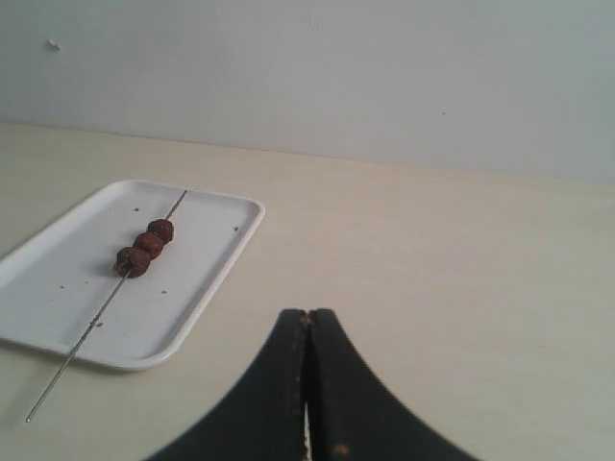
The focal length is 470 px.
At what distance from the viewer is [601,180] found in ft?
2.084

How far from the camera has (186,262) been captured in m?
0.441

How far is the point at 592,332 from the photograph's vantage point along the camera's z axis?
15.69 inches

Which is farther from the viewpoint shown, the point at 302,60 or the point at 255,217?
the point at 302,60

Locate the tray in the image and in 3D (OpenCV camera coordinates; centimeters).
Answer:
(193, 289), at (-9.7, 6.7, 41.0)

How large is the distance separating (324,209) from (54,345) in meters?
0.300

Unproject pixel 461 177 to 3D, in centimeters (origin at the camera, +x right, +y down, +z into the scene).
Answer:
(21.0, -4.7, 64.1)

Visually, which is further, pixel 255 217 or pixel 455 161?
pixel 455 161

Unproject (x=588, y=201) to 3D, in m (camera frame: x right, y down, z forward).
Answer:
(0.357, -0.014, 0.605)

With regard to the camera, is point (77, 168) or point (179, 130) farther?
point (179, 130)

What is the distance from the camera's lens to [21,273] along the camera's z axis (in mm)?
414

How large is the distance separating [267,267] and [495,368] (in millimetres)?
209

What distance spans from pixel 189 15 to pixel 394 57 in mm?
255

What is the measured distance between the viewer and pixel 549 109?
0.592m

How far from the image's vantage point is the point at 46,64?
64.0cm

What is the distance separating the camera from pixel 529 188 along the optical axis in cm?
62.6

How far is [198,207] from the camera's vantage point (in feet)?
1.729

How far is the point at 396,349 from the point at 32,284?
0.305 metres
